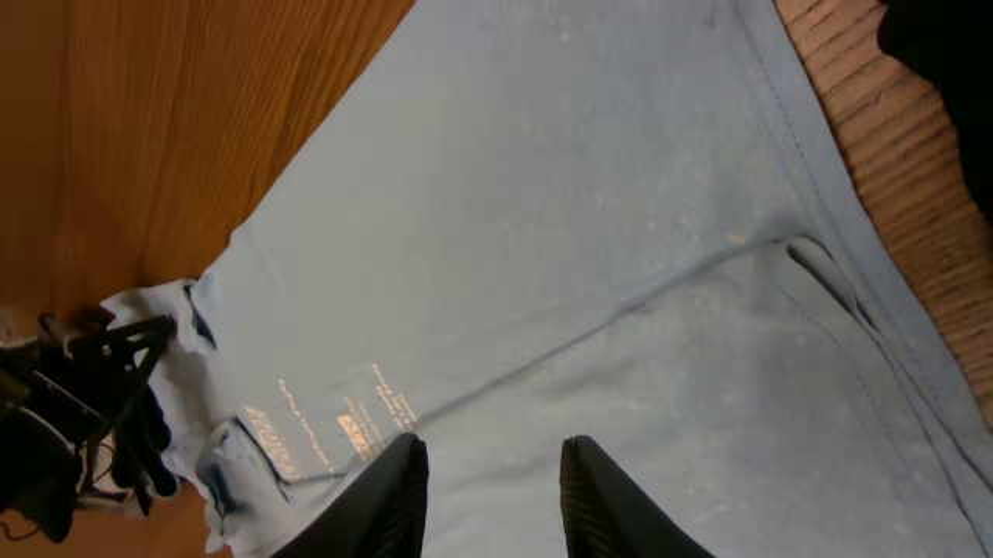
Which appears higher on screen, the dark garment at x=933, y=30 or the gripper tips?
In the picture, the dark garment at x=933, y=30 appears higher than the gripper tips.
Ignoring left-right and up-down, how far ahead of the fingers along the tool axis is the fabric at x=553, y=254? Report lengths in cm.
About 13.1 cm.
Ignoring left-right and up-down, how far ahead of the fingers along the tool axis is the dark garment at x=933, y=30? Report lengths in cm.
About 5.5 cm.
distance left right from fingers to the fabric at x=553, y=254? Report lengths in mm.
Estimate: 26 mm right.
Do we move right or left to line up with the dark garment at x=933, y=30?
For the dark garment at x=933, y=30, it's right.
